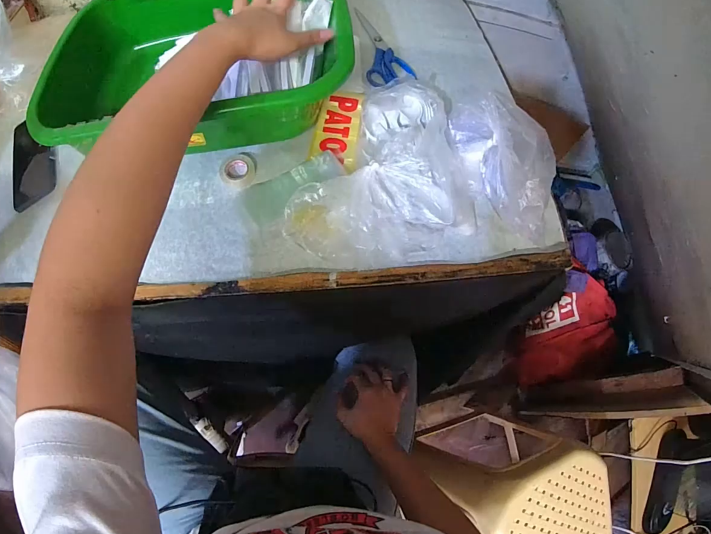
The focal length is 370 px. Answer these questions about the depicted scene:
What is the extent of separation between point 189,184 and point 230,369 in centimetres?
69.0

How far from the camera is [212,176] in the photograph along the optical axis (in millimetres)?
407

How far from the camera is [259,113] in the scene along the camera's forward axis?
0.383 metres

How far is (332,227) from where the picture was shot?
39.2 centimetres

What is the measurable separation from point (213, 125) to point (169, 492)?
0.505 metres

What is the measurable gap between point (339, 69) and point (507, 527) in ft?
2.220

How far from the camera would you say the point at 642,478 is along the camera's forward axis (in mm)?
551

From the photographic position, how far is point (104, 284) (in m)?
0.161

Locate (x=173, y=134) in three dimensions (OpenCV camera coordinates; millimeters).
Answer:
(-116, -84, 206)

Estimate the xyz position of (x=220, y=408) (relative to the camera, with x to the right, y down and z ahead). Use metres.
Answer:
(-0.377, 0.399, 0.940)

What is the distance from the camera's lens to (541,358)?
107.8cm

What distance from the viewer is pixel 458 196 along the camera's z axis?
0.403 meters

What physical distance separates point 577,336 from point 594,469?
629mm

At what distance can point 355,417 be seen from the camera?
541 millimetres

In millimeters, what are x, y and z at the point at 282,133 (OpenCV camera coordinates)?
(-86, -156, 408)

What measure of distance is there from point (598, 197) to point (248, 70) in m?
1.541

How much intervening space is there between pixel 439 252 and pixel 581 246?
93.3 centimetres

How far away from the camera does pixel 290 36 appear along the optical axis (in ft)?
0.993
